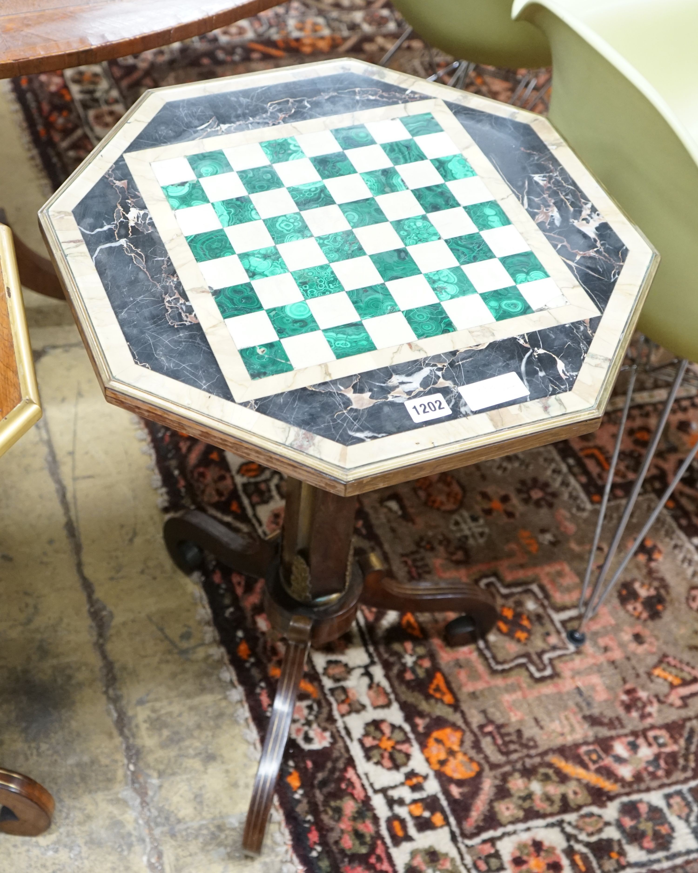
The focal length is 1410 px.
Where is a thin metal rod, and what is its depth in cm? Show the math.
Location: (634, 489)
Opposite edges: (579, 628), (687, 360)
Size in the image = sqrt((687 - 579)^2 + (628 - 360)^2) = 289 px
Real size: about 34.2 cm
Depth = focal length * real size / size in the image = 1410 * 34.2 / 289 = 166.9 cm
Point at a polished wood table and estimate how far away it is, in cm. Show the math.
Location: (346, 311)
Opposite edges: (273, 72), (450, 641)
Size in the image = sqrt((450 - 273)^2 + (641 - 72)^2) = 596 px
Real size: about 57.1 cm
Depth = focal length * real size / size in the image = 1410 * 57.1 / 596 = 135.1 cm
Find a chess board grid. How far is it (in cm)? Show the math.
Location: (361, 254)
Opposite edges: (158, 226), (570, 275)
Size in the image = sqrt((570 - 158)^2 + (275 - 226)^2) = 415 px
Real size: about 40.1 cm
Depth = focal length * real size / size in the image = 1410 * 40.1 / 415 = 136.2 cm
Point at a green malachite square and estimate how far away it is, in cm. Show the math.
Location: (349, 340)
Opposite edges: (325, 338), (372, 341)
Size in the image = sqrt((372 - 325)^2 + (341 - 338)^2) = 47 px
Real size: about 4.3 cm
Depth = focal length * real size / size in the image = 1410 * 4.3 / 47 = 129.0 cm
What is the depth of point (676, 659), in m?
1.76
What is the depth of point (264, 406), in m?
1.23
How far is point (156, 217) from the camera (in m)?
1.35
